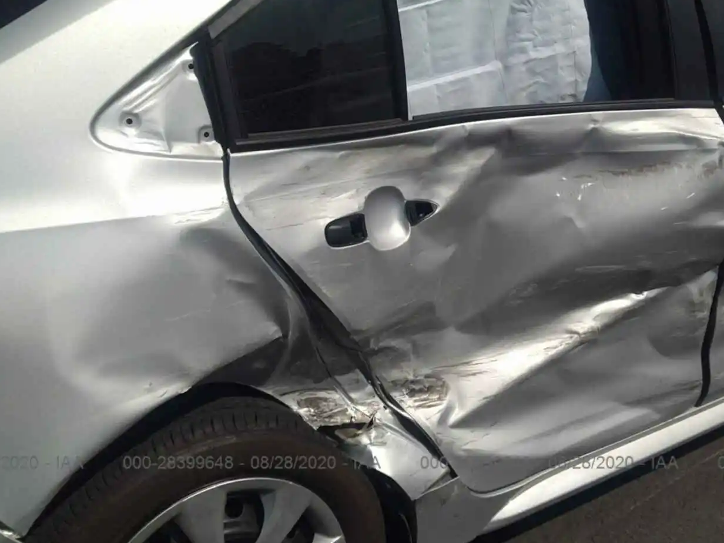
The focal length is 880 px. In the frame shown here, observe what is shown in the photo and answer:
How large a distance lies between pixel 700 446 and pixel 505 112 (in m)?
1.50

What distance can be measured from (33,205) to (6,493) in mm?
472

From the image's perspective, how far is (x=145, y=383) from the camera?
1.55 m

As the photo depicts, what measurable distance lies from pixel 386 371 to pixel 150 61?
0.79 meters

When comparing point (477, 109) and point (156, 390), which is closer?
point (156, 390)

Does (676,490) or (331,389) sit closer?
(331,389)

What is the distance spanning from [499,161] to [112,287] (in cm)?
85

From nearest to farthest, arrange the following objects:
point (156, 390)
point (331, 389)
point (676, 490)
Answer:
point (156, 390) < point (331, 389) < point (676, 490)

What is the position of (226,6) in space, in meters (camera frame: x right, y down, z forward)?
(-0.25, -0.48, 1.60)

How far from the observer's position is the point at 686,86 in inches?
82.9

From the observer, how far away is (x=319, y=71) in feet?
5.70

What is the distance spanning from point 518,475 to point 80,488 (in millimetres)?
1036

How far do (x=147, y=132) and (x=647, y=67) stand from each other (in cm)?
125

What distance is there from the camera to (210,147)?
1.62 metres

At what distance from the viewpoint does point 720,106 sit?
215cm

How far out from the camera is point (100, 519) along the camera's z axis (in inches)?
60.6

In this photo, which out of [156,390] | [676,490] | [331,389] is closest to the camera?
[156,390]

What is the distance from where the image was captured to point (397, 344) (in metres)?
1.86

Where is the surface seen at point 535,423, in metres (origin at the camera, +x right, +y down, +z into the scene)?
(0.42, 0.37, 2.10)

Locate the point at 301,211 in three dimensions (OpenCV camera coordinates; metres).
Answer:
(-0.11, -0.11, 1.66)

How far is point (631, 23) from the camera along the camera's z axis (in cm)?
214

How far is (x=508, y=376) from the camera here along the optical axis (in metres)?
2.03

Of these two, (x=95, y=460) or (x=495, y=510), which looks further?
(x=495, y=510)
